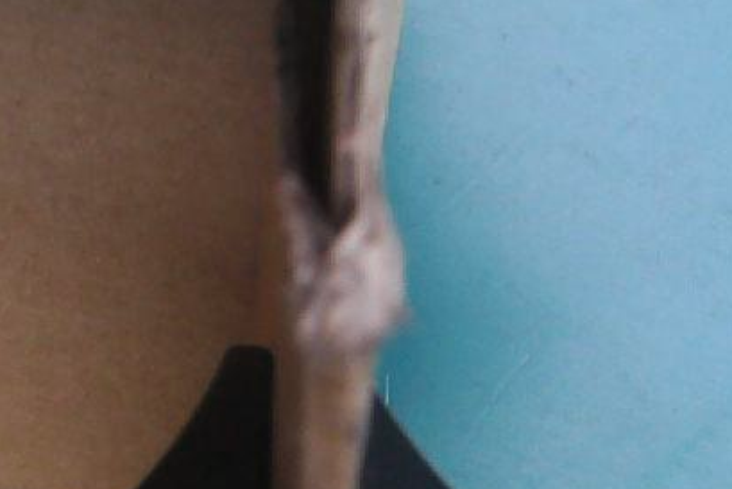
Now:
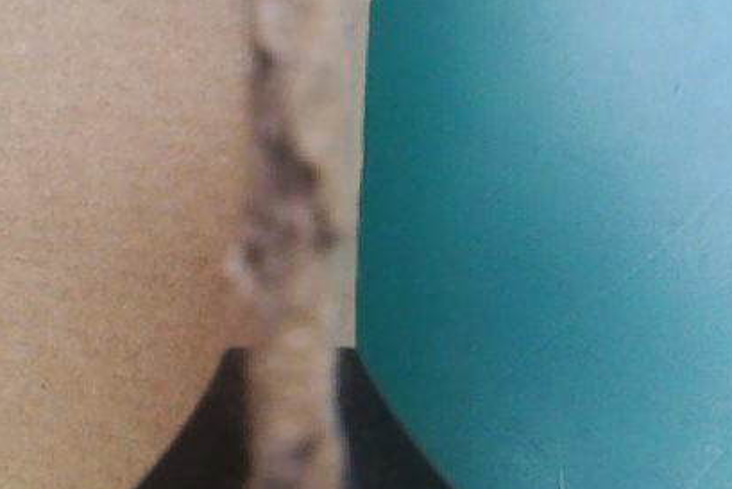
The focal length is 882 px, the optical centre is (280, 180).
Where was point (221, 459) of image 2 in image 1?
on the gripper
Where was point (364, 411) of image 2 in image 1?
on the gripper
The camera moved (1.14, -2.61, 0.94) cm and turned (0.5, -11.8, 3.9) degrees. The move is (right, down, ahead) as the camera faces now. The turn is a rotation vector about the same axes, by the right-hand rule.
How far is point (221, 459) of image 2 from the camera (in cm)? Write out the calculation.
In image 1: it moves with the camera, so can't triangulate
Depth by eye ≈ 8.8 cm
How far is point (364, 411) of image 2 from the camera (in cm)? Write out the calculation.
In image 1: it moves with the camera, so can't triangulate
Depth by eye ≈ 9.9 cm
